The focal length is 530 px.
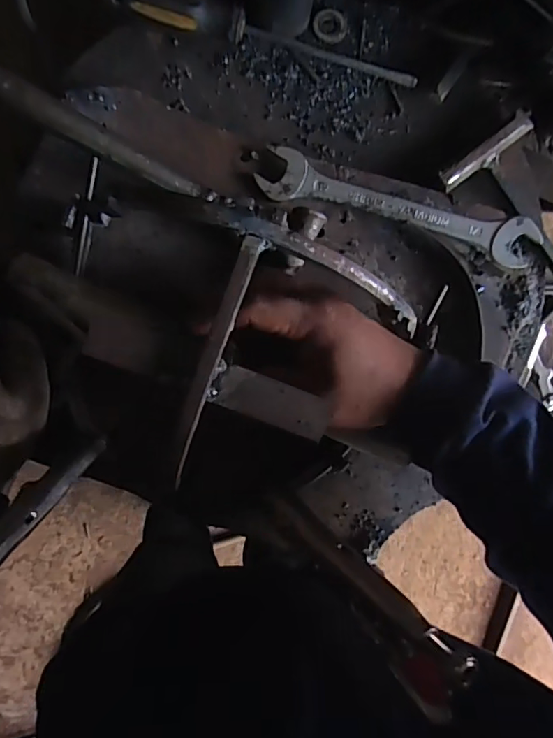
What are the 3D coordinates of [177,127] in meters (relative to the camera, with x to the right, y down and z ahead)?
(-0.073, -0.179, 0.390)

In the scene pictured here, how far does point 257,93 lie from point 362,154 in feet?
0.32

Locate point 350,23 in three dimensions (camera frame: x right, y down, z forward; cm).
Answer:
(6.0, -27.8, 42.2)

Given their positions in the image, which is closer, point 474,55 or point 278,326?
point 278,326

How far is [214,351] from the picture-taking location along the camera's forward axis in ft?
0.92

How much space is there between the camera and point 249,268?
0.908ft

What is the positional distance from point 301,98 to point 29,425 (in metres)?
0.32

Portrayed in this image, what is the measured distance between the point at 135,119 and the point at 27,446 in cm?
24.6

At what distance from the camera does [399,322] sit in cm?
31.8

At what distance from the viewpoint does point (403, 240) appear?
0.40 metres

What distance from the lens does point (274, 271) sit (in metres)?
0.33

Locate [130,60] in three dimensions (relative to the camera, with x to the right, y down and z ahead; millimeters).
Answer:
(-114, -241, 411)

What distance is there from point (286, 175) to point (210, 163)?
0.190 feet

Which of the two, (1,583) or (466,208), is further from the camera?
(1,583)

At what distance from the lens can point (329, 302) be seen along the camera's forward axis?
30.9 centimetres

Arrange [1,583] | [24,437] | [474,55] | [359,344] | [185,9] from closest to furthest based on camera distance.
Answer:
[359,344] → [24,437] → [185,9] → [474,55] → [1,583]

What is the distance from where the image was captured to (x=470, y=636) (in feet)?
4.14

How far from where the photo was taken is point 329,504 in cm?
39.1

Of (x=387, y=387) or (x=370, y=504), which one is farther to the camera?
(x=370, y=504)

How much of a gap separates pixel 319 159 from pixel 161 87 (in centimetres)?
13.6

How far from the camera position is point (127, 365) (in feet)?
0.94

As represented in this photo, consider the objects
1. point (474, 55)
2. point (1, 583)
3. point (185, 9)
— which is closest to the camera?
point (185, 9)

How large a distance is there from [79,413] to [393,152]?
316mm
